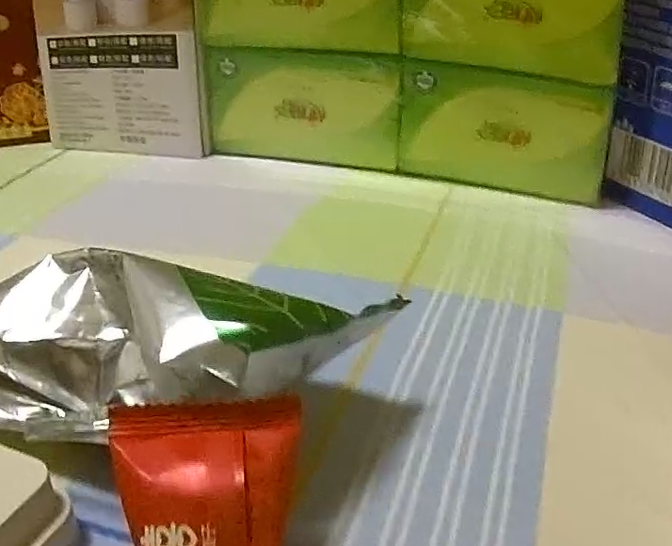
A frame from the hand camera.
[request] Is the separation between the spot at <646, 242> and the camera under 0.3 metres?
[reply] nope
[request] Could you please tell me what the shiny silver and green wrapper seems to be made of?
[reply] Foil or metallised plastic
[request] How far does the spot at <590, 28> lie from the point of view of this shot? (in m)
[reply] approximately 0.385 metres
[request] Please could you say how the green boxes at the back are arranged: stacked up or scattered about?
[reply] Stacked up
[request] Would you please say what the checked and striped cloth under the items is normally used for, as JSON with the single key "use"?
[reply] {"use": "covering a table"}
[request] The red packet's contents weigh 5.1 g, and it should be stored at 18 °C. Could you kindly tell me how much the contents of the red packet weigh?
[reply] 5.1 g
